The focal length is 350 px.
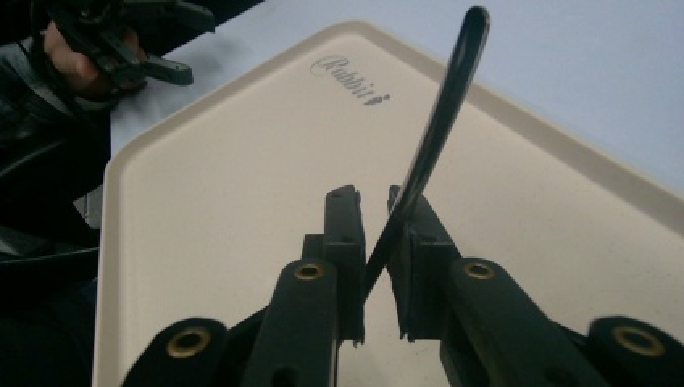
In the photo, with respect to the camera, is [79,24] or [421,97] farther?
[79,24]

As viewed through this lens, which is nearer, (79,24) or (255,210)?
(255,210)

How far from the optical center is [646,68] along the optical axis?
0.20 m

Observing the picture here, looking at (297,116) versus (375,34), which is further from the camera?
(375,34)

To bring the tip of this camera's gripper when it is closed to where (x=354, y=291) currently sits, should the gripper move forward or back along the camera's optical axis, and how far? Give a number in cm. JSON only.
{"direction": "back", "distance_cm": 3.6}

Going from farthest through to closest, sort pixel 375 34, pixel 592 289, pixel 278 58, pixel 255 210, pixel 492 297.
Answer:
pixel 278 58 → pixel 375 34 → pixel 255 210 → pixel 592 289 → pixel 492 297

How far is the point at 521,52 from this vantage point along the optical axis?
245mm

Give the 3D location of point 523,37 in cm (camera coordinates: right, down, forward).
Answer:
(13.3, -11.4, 25.4)

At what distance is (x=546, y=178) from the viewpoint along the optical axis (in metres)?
0.18

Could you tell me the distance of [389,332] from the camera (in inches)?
6.11

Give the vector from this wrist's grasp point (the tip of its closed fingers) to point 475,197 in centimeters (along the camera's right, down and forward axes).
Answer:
(6.1, -0.4, 7.0)

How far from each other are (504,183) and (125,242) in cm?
25.5

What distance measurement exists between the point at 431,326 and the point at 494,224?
0.11 metres

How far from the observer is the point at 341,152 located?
0.779 feet

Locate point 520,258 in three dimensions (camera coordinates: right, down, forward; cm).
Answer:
(8.0, 2.9, 15.7)

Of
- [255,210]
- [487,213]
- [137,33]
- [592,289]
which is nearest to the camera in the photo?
[592,289]

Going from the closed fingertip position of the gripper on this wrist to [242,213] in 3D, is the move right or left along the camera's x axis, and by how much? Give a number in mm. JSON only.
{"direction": "left", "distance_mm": 74}

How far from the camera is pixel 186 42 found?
469 millimetres

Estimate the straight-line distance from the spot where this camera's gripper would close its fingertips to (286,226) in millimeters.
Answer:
109

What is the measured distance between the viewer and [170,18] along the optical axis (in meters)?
0.37

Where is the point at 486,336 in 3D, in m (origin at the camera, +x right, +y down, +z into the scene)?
(0.023, 0.022, 0.054)

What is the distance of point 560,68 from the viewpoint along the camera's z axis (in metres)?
0.22

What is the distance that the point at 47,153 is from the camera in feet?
1.24

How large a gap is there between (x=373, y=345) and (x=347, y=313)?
3.50 inches

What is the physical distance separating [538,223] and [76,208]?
0.51m

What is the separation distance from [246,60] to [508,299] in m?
0.39
